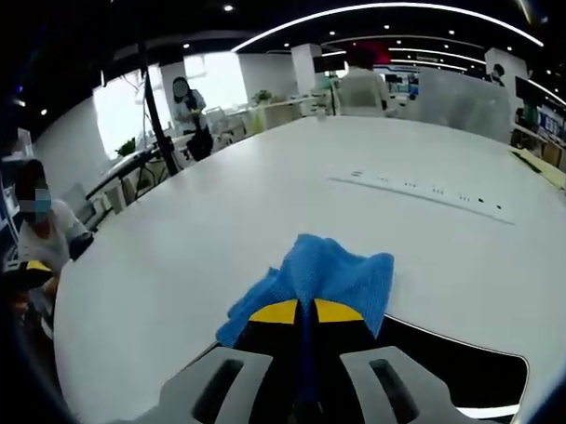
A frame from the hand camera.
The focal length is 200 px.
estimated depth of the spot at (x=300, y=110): 3.727 meters
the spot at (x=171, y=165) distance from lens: 0.665 meters
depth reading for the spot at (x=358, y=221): 0.197 meters
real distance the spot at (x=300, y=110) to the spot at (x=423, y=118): 3.611 meters
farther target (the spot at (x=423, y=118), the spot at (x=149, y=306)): the spot at (x=423, y=118)
